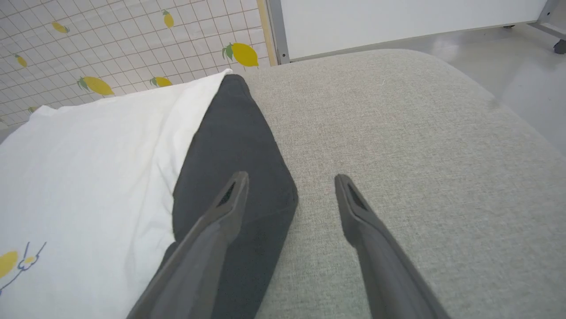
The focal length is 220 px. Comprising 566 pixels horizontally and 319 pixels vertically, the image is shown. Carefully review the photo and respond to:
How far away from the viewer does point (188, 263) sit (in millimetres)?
63

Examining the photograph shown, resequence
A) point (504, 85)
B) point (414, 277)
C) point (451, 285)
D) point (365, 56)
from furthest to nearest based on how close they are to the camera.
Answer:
1. point (504, 85)
2. point (365, 56)
3. point (451, 285)
4. point (414, 277)

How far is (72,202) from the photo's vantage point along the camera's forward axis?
0.189 m

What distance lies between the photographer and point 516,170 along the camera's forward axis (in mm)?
164

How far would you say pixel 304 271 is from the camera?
5.29 inches

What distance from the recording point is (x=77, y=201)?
18.9 cm

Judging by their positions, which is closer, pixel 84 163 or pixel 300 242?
pixel 300 242

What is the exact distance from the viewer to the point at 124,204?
7.13 inches

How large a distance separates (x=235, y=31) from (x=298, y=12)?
27.1 cm

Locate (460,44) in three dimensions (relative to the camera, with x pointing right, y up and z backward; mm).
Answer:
(754, 483, -896)

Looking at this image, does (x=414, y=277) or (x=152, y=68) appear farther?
(x=152, y=68)

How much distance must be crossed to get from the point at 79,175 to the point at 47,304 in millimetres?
119

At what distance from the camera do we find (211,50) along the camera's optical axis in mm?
712

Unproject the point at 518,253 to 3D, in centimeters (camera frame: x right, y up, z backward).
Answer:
(14.5, -5.8, -12.7)

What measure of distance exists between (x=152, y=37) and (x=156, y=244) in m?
0.752

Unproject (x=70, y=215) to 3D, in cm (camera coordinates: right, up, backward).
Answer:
(-18.1, -4.9, -18.0)

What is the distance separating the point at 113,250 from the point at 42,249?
0.067 meters

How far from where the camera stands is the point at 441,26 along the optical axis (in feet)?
2.756

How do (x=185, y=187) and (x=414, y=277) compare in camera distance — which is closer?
(x=414, y=277)

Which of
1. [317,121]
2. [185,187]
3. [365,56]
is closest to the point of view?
[185,187]

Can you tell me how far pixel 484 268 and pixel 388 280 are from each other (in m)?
0.115

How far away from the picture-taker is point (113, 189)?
0.193 meters

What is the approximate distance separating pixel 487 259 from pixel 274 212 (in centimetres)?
13.4
